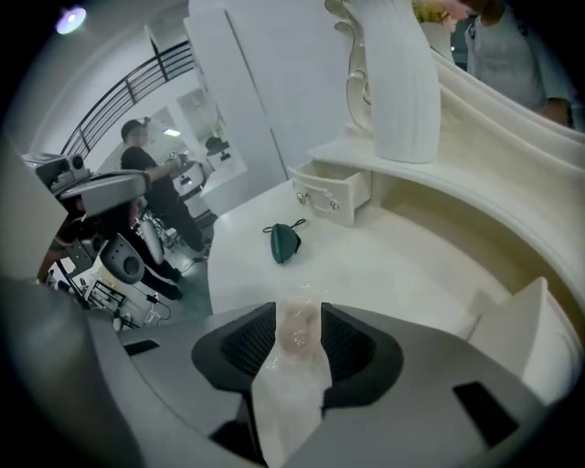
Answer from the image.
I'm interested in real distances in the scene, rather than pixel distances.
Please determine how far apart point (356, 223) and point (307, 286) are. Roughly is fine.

127 mm.

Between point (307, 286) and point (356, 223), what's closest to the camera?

Point (307, 286).

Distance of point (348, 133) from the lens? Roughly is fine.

285 mm.

